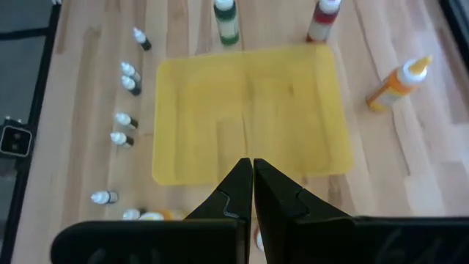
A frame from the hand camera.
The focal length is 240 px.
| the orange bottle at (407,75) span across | 3 cm |
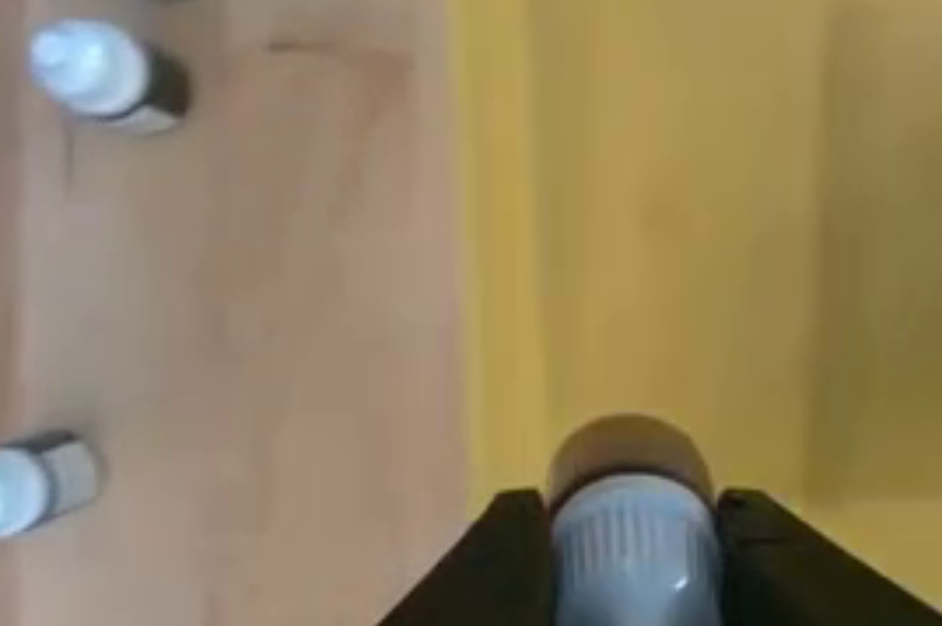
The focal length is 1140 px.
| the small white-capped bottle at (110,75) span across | 2 cm |
